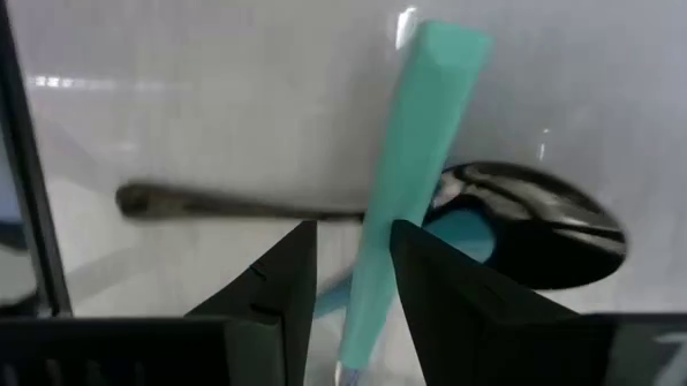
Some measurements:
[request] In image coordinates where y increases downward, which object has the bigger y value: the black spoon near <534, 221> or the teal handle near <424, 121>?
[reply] The black spoon.
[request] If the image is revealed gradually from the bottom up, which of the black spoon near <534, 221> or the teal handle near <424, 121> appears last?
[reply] The teal handle.
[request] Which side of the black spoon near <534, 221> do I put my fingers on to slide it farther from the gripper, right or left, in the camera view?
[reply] Left.
